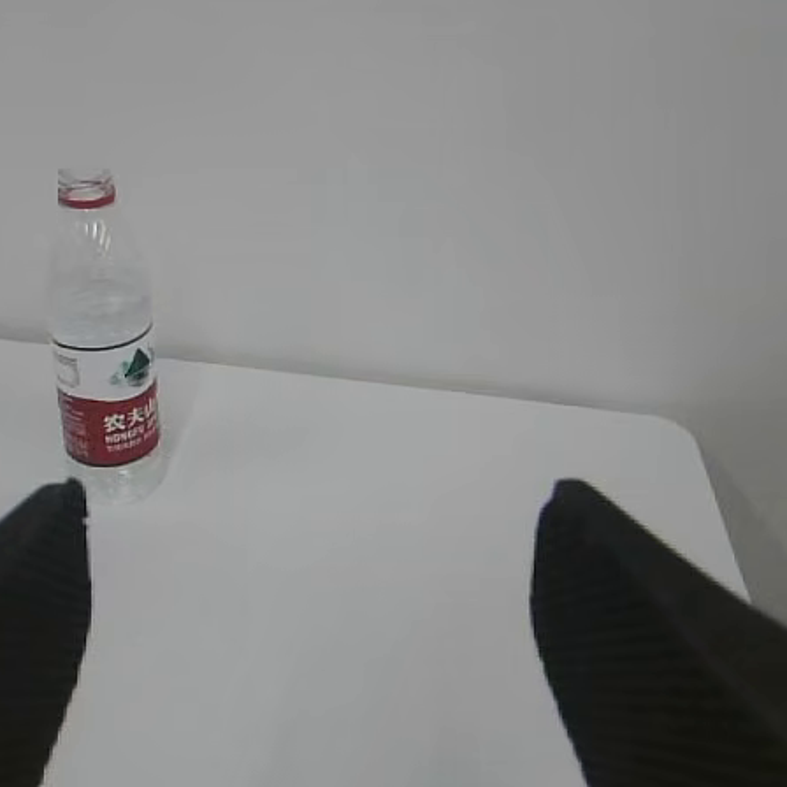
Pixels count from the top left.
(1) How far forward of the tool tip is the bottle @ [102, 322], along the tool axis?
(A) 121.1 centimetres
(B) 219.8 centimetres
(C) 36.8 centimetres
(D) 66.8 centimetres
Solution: C
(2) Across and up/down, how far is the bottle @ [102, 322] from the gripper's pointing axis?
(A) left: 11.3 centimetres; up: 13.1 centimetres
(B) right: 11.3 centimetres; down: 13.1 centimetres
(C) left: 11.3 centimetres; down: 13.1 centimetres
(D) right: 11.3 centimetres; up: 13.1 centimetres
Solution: C
